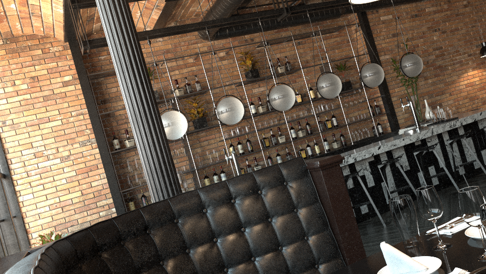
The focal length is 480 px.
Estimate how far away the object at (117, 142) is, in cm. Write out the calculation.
Edges: (113, 131), (117, 149)
True span ≈ 27.4 cm
Span in the image = √((117 - 113)² + (149 - 131)²) = 18 px
Depth = focal length × true span / span in the image = 480 × 27.4 / 18 = 730.7 cm
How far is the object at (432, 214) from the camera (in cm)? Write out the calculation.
Edges: (422, 187), (445, 249)
True span ≈ 26.2 cm
Span in the image = √((445 - 422)² + (249 - 187)²) = 66 px
Depth = focal length × true span / span in the image = 480 × 26.2 / 66 = 190.5 cm
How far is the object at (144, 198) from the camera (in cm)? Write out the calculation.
Edges: (142, 189), (144, 206)
True span ≈ 25.2 cm
Span in the image = √((144 - 142)² + (206 - 189)²) = 17 px
Depth = focal length × true span / span in the image = 480 × 25.2 / 17 = 711.5 cm
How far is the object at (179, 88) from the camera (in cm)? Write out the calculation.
Edges: (176, 79), (177, 96)
True span ≈ 27.1 cm
Span in the image = √((177 - 176)² + (96 - 79)²) = 17 px
Depth = focal length × true span / span in the image = 480 × 27.1 / 17 = 765.2 cm
